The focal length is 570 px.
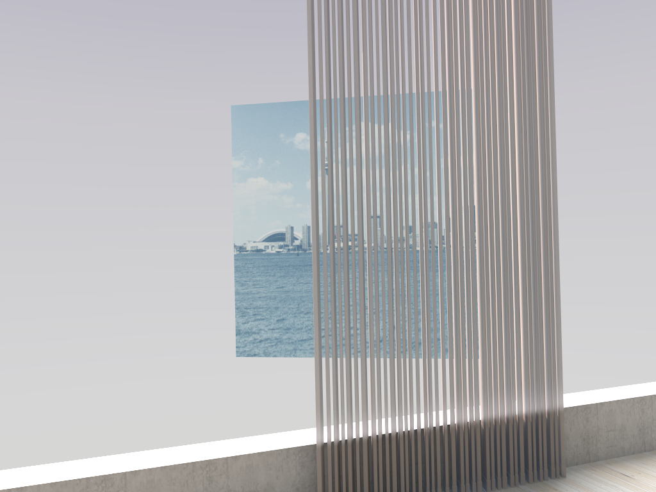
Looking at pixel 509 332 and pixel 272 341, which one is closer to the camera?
pixel 509 332

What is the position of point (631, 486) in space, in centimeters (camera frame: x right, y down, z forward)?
(122, 96, 228)

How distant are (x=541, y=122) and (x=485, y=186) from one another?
15.8 inches

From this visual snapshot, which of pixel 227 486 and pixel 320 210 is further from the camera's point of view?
pixel 320 210

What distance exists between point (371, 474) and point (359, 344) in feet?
98.8

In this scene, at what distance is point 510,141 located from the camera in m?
2.35

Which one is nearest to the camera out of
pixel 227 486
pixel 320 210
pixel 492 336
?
pixel 227 486

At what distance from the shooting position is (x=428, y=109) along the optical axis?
7.22 feet

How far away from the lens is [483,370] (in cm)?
226

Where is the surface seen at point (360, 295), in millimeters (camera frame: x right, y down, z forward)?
(121, 182, 2083)

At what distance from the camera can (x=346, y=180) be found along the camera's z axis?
2.10m

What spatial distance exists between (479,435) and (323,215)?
1075mm

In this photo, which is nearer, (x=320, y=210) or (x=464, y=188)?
(x=464, y=188)

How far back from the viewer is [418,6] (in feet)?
7.33

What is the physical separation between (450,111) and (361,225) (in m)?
0.60

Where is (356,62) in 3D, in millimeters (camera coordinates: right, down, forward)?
(105, -676, 2092)

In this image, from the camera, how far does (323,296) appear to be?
106ft

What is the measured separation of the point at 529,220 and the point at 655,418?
1211 millimetres

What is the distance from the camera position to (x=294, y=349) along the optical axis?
107 ft

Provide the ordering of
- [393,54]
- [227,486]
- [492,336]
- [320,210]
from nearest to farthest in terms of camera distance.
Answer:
[227,486] → [393,54] → [492,336] → [320,210]

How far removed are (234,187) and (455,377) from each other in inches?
1250

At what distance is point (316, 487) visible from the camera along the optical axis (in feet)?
6.85

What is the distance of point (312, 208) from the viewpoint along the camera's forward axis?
2024 millimetres
